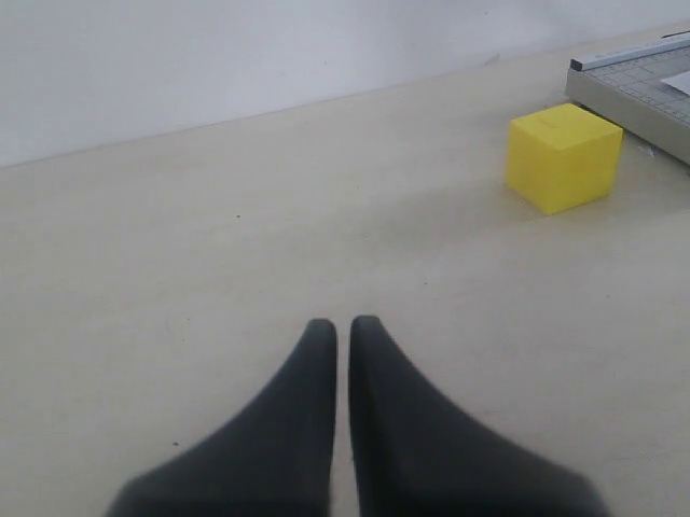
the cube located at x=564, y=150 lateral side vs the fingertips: right
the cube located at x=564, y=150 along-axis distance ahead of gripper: 293 mm
